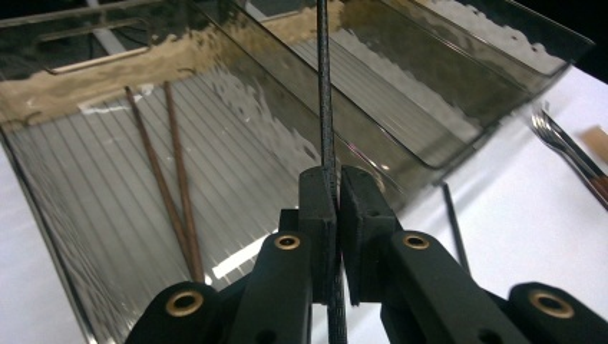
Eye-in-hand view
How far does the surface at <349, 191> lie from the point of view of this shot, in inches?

3.6 inches.

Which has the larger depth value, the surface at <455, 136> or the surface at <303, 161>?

The surface at <455, 136>.

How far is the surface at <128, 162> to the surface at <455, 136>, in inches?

12.3 inches.

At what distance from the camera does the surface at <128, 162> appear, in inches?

9.6 inches.

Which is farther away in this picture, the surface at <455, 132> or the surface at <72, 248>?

The surface at <455, 132>.

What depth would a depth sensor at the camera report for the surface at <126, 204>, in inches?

8.8 inches.

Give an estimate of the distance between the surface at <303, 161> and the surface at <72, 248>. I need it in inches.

6.0 inches.

